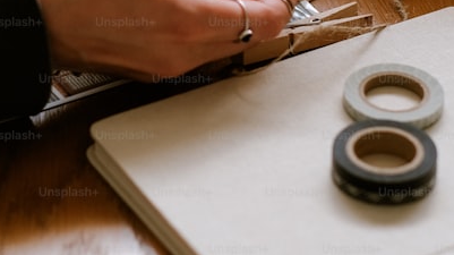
Measure the straight-line distance from the roll of washi tape located at (x=384, y=162) to pixel (x=337, y=76). Give it in cm. No need to be exact. Reply in plain English.
A straight line from the roll of washi tape located at (x=384, y=162) to pixel (x=337, y=76) would be 6 centimeters long.
What's the depth of the roll of washi tape located at (x=384, y=162) in this frame, in cm? No need to be exact. Reply in plain English.
Along the camera's viewing axis, the roll of washi tape located at (x=384, y=162) is 72 centimeters out.
In this picture, how far from the camera is pixel (x=134, y=50), in cm? No need to be exact. Reply in plain English.
The distance from the camera to pixel (x=134, y=50) is 75 centimeters.
From where this photo was taken, how far away is pixel (x=210, y=90), in cm? No need to be exact. Reply in plain English.
Along the camera's viewing axis, pixel (x=210, y=90) is 77 centimeters out.
is pixel (x=129, y=179) closer than 200 centimeters to the camera
(Y/N)
Y
Estimate the camera's range to pixel (x=337, y=76). Give it in cm. No need to be exact. Reply in plain English.
The estimated depth of pixel (x=337, y=76) from the camera is 77 centimeters.
